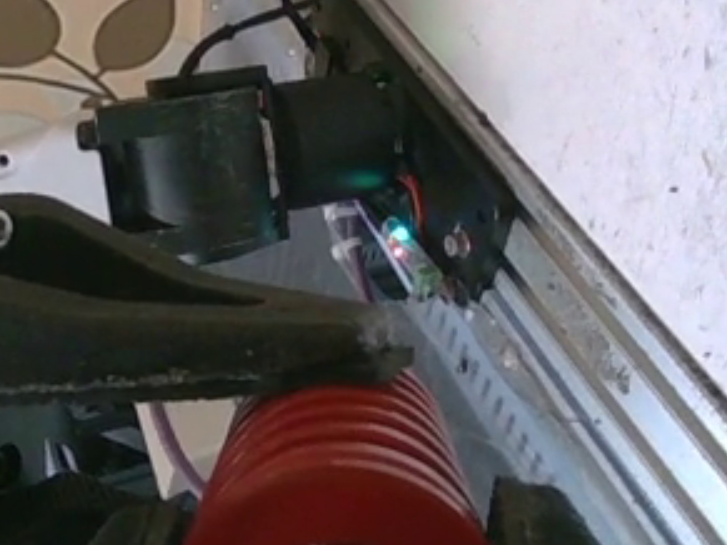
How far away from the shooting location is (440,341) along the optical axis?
50.0cm

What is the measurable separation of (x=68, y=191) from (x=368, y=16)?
182mm

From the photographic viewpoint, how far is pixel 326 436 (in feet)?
0.310

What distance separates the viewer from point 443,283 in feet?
1.525

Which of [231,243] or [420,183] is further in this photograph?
[420,183]

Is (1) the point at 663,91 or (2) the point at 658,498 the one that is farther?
(2) the point at 658,498

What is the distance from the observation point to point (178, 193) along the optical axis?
0.422m

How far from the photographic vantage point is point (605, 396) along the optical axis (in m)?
0.386

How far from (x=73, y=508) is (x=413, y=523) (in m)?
0.104

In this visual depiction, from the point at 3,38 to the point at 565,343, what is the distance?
1.685 ft

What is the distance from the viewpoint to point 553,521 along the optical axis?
0.083 metres

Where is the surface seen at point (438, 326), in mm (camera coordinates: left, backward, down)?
(-37, -499, 27)

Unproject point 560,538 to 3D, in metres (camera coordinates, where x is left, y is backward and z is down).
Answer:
(-0.016, -0.080, 0.021)

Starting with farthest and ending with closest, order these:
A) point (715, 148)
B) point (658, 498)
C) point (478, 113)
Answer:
point (478, 113)
point (658, 498)
point (715, 148)

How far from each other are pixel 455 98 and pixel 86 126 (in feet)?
0.543

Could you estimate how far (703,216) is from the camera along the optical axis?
1.040 ft

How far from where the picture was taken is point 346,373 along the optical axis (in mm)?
110

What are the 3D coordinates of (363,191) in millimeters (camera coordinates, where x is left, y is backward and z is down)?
(0, -480, -41)

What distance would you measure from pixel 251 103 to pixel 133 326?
0.327 meters

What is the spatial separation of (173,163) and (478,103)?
0.137m

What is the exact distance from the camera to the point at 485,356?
0.460 m

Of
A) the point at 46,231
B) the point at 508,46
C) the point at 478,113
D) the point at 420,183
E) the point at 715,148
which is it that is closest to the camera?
the point at 46,231
